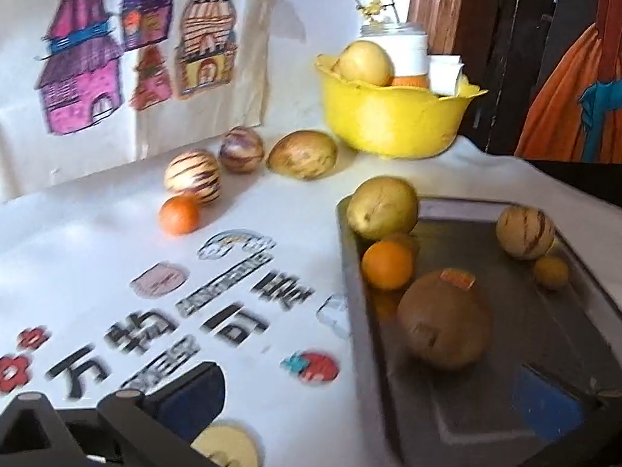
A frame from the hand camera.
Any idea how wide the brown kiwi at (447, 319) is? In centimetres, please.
4.9 centimetres wide.
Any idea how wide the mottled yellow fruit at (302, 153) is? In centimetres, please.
5.1 centimetres wide.
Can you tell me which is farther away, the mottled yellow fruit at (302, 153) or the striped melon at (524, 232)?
The mottled yellow fruit is farther.
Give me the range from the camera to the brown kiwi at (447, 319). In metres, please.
0.237 metres, roughly.
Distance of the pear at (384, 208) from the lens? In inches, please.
Around 13.4 inches.
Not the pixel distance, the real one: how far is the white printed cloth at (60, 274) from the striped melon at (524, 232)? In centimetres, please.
Just about 35.9 centimetres.
